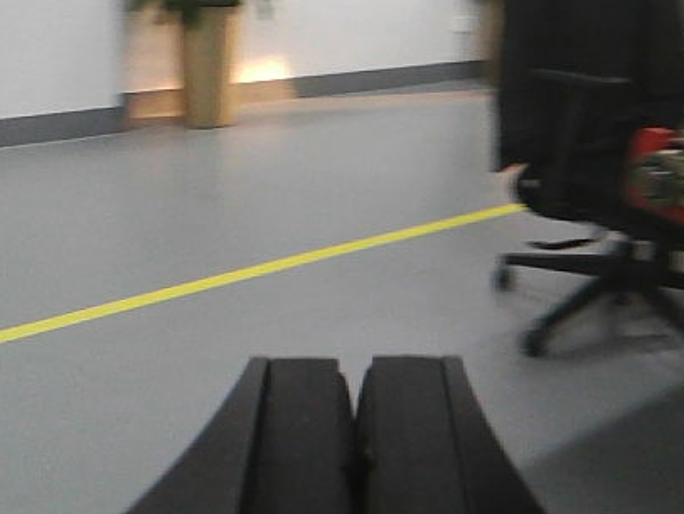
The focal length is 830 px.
Measure how far the dark jacket near 597,24 and the surface at 9,17 are from each other.
a. 2.20 metres
b. 1.52 metres
c. 1.04 metres
a
So is the dark jacket near 597,24 further from the camera than 4 metres, would you say?
a. No
b. Yes
a
Of the surface at 288,280 and the surface at 550,437, which is a longer way from the camera?
a. the surface at 550,437
b. the surface at 288,280
b
What is the true 3D distance from the surface at 605,273 to the surface at 550,437?
a. 0.54 metres
b. 1.14 metres
a
Guess how far the surface at 339,356 is from the lens.
a. 1.98 metres
b. 0.41 metres
c. 0.90 metres
a
